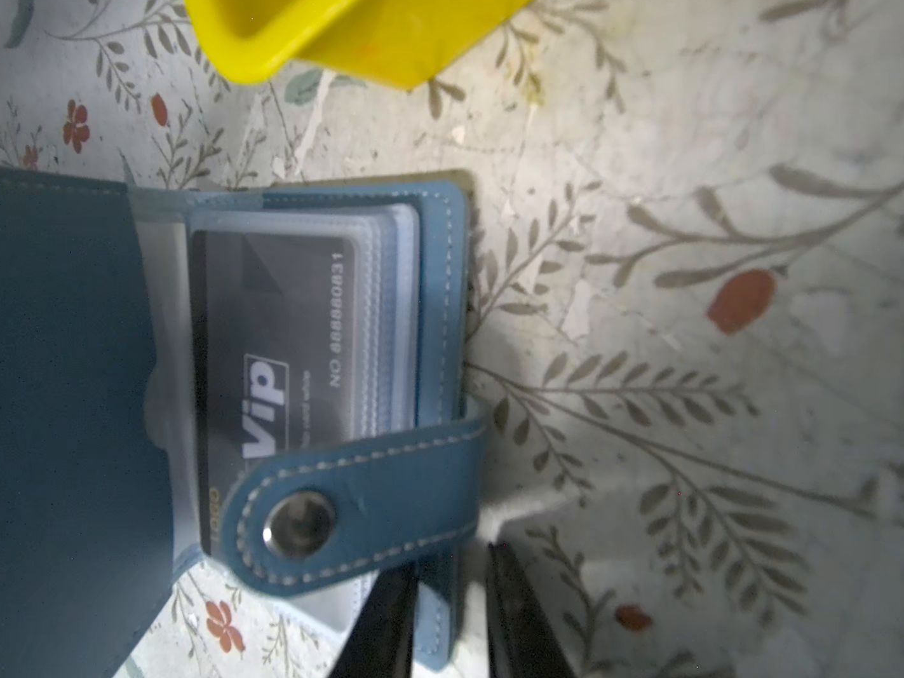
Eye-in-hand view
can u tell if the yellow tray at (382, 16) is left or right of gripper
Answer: In the photo, the yellow tray at (382, 16) is found to the left of the gripper.
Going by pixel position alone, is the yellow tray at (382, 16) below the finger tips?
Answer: No.
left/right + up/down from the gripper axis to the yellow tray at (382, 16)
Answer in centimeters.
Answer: The sideways and vertical offset from the gripper's axis to the yellow tray at (382, 16) is 1.1 cm to the left and 9.7 cm up.
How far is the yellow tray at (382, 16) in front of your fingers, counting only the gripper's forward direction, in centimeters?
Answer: Only counting the approach direction, the yellow tray at (382, 16) is forward of the fingertip plane by 0.9 cm.
